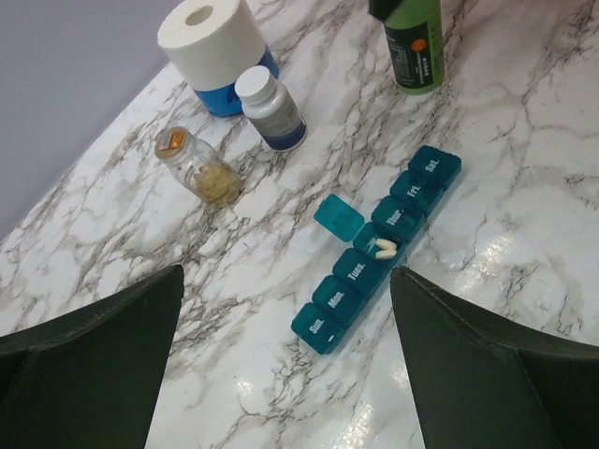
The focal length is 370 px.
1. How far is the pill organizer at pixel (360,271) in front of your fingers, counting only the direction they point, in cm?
8.5 cm
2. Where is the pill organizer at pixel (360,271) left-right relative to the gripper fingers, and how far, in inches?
2.2 in to the right
